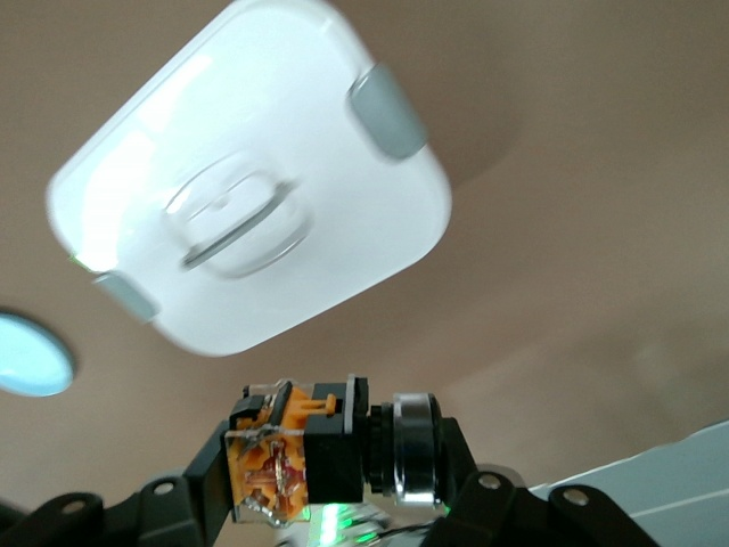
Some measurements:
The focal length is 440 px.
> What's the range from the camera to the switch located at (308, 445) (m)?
Approximately 0.123 m.
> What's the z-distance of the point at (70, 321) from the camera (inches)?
Approximately 27.4 in.
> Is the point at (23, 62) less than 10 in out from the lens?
Nope.
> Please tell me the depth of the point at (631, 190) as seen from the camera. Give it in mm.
Approximately 485 mm.
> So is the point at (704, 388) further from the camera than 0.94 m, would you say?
Nope.
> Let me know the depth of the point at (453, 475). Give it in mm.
Approximately 120 mm.
